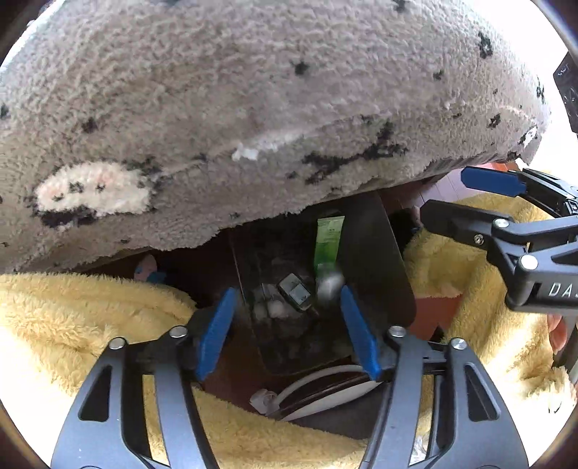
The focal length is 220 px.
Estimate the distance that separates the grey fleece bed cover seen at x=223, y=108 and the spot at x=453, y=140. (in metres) distance from the grey fleece bed cover seen at x=223, y=108 to the spot at x=453, y=140 is roughly 0.220 metres
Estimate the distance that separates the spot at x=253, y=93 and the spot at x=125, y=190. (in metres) distance from the spot at x=253, y=93 to the spot at x=125, y=190 is roughly 0.090 metres
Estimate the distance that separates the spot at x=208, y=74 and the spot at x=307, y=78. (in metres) distance from the spot at x=208, y=74 to the spot at x=307, y=78 is roughly 0.045 metres
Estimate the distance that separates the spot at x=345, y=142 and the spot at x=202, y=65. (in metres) distance from the spot at x=345, y=142 to the spot at x=202, y=65 is roughly 0.105 metres
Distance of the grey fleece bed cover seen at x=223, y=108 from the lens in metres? The grey fleece bed cover seen at x=223, y=108 appears at a camera distance of 0.087 metres.
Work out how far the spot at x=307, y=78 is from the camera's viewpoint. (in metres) The camera depth at the spot at x=307, y=78 is 0.085 metres.
